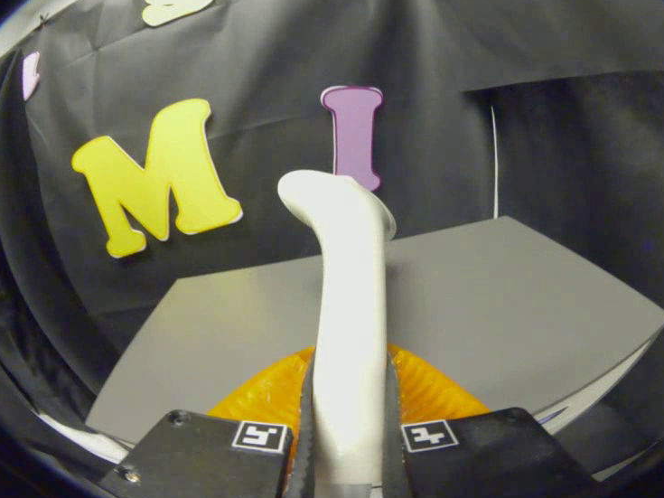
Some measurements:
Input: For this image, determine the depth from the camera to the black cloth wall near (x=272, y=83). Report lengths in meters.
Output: 0.484 meters
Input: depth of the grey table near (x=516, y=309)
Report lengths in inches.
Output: 8.1 inches
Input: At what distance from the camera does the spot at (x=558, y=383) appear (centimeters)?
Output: 12.3 centimeters
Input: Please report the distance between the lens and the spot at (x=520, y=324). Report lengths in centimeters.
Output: 18.7 centimeters
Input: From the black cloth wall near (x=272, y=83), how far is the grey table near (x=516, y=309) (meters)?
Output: 0.589 meters
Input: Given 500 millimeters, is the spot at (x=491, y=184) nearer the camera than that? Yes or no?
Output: no
